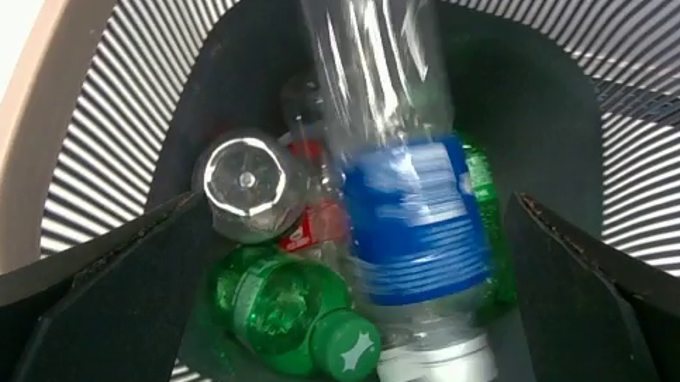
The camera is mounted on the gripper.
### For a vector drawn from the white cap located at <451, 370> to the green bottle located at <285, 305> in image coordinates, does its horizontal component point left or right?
left

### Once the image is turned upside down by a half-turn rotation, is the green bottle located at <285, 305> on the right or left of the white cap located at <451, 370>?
right

